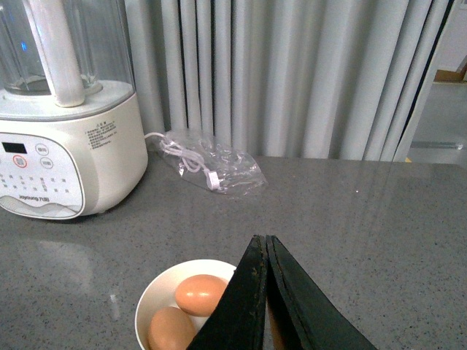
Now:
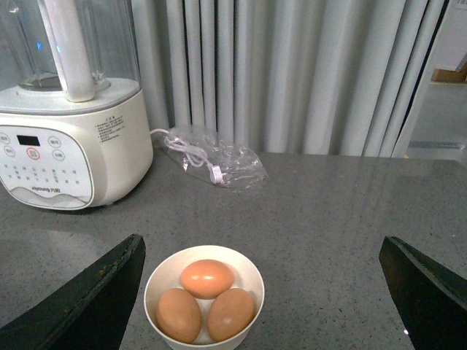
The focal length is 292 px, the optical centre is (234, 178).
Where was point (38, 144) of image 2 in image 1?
[25, 152]
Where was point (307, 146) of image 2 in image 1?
[307, 149]
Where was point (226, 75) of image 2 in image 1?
[223, 77]
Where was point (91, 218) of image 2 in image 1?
[82, 227]
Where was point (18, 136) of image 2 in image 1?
[4, 143]
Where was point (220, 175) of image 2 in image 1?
[217, 181]
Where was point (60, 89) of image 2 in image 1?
[49, 93]
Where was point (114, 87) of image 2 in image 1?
[106, 90]
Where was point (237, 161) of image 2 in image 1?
[235, 167]
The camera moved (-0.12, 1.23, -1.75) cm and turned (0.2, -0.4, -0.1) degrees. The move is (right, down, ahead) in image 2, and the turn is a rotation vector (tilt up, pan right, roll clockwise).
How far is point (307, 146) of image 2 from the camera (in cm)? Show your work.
In image 1: (307, 149)
Lens distortion: small
With the camera's turn undone = (307, 149) rotated by (-0.2, 0.4, 0.1) degrees = (309, 150)
Disparity in y = 150 - 146 = 4 px, too small to triangulate
Depth by eye: about 67.8 cm
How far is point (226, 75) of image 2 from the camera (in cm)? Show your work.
In image 1: (223, 77)
Lens distortion: small
With the camera's turn undone = (223, 77) rotated by (-0.2, 0.4, 0.1) degrees = (225, 78)
Disparity in y = 78 - 75 = 3 px, too small to triangulate
Depth by eye: about 56.6 cm
